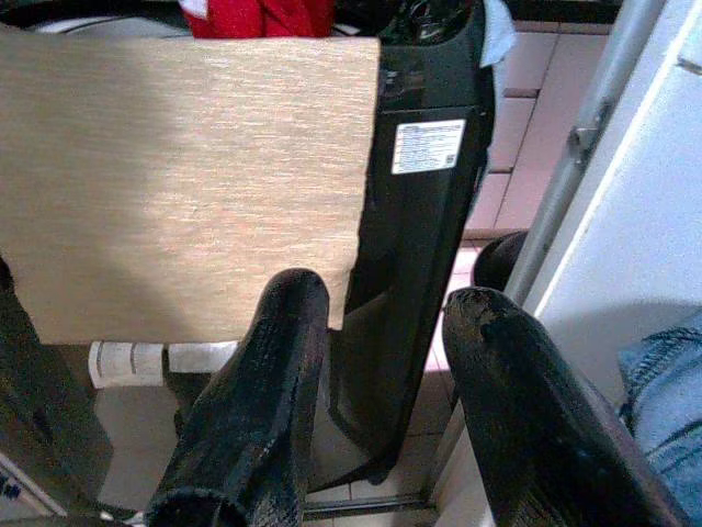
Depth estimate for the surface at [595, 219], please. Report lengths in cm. 34.8 cm.
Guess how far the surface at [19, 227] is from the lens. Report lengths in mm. 369 mm.
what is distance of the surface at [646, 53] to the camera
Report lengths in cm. 28.1 cm.
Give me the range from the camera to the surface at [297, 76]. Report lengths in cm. 31.8 cm.
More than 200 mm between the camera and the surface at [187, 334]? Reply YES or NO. YES.
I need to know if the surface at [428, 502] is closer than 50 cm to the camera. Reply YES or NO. NO.
